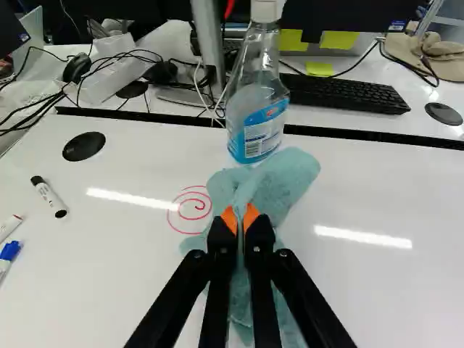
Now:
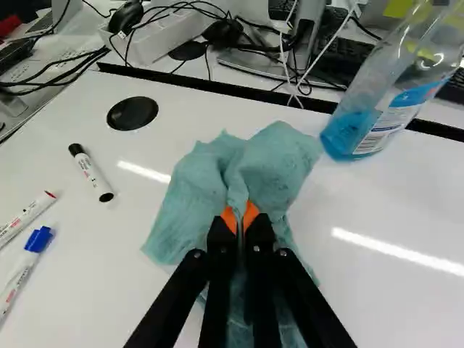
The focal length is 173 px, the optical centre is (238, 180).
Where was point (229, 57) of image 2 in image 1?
[165, 92]
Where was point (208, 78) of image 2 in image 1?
[147, 111]
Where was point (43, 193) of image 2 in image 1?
[11, 216]
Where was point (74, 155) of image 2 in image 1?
[35, 185]
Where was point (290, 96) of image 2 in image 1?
[211, 119]
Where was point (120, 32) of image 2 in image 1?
[71, 82]
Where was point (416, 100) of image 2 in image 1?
[262, 119]
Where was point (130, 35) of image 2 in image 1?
[79, 84]
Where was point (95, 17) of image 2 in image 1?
[54, 62]
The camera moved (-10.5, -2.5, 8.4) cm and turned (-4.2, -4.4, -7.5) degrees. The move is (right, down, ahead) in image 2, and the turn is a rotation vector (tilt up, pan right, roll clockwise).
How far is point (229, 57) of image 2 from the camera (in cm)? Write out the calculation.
Same point in image 1: (165, 92)
Lens distortion: small
Without the rotation = (165, 92) rotated by (4.2, 4.4, 7.5) degrees = (190, 70)
Shift in x = 190 − 229 = -39 px
Pixels from centre = 190 − 238 = -48 px
Depth = (focal length × move right − pixels from centre × move ahead) ÷ shift = (173 × (-10.5) − (-48) × 8.4) ÷ (-39) = (-1816.5 − (-403.2)) ÷ (-39) = -1413.3 ÷ (-39) = 36.2 cm
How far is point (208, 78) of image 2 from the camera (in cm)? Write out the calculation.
Same point in image 1: (147, 111)
Lens distortion: small
Without the rotation = (147, 111) rotated by (4.2, 4.4, 7.5) degrees = (171, 88)
Shift in x = 171 − 208 = -37 px
Pixels from centre = 171 − 238 = -67 px
Depth = (focal length × move right − pixels from centre × move ahead) ÷ shift = (173 × (-10.5) − (-67) × 8.4) ÷ (-37) = (-1816.5 − (-562.8)) ÷ (-37) = -1253.7 ÷ (-37) = 33.9 cm
